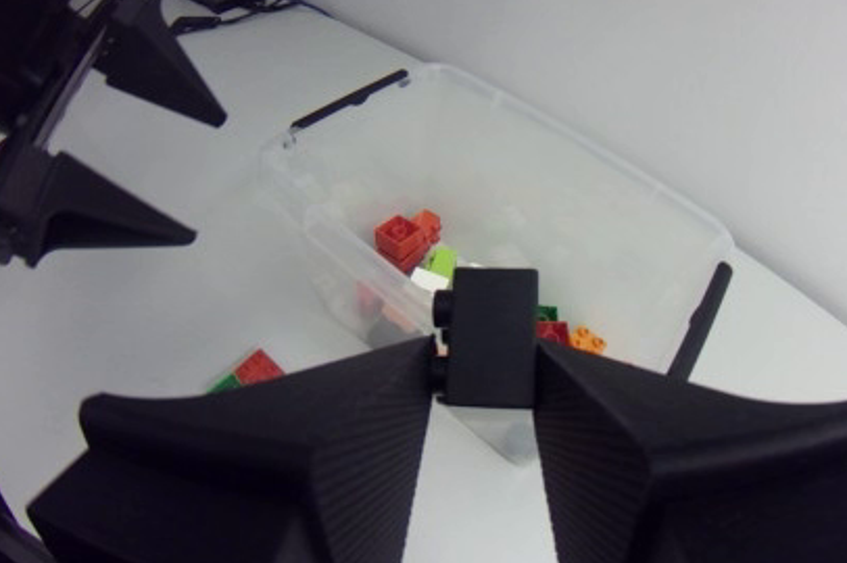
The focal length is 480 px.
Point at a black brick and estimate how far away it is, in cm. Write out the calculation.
Location: (491, 317)
Opposite edges: (441, 338), (537, 338)
Apparent span = 537 - 441 = 96 px
Physical span ≈ 2.0 cm
Depth = focal length · physical span / apparent span = 480 · 2.0 / 96 = 10.0 cm
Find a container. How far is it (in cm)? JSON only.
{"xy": [528, 130], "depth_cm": 35.8}
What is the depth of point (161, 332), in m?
0.351
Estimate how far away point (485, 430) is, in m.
0.332
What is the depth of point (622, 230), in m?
0.347
